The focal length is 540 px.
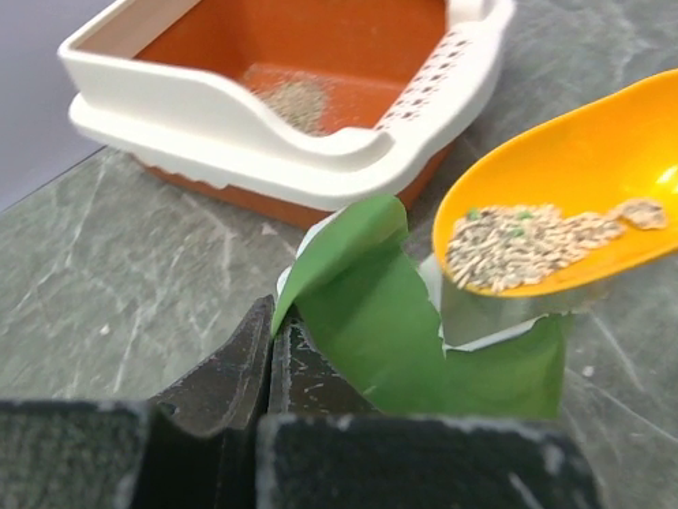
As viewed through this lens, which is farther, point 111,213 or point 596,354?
point 111,213

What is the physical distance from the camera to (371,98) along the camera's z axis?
59.5 cm

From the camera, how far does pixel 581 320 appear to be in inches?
15.42

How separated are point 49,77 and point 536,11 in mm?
580

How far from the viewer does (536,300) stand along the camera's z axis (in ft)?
0.63

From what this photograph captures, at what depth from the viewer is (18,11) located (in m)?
0.54

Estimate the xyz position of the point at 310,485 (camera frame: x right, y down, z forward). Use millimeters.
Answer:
(-2, 14, 31)

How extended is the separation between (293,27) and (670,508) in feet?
1.85

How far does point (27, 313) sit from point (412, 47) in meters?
0.48

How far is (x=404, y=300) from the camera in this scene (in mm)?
172

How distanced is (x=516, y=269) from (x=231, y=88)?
0.27 m

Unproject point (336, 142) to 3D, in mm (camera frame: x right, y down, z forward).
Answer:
(-2, -78, 372)

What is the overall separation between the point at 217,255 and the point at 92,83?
0.20m

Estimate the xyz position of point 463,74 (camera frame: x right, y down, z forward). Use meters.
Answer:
(0.094, -0.138, 0.413)

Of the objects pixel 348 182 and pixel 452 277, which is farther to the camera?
pixel 348 182

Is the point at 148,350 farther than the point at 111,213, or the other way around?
the point at 111,213

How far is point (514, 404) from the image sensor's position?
0.19 meters

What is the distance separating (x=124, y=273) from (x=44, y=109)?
0.845ft

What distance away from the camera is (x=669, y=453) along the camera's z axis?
329 mm

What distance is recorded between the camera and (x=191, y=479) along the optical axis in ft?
0.16

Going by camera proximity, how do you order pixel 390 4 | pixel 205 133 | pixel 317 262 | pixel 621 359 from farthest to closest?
pixel 390 4, pixel 205 133, pixel 621 359, pixel 317 262

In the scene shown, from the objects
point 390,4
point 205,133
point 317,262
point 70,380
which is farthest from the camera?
point 390,4

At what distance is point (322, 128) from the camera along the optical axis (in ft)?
1.90
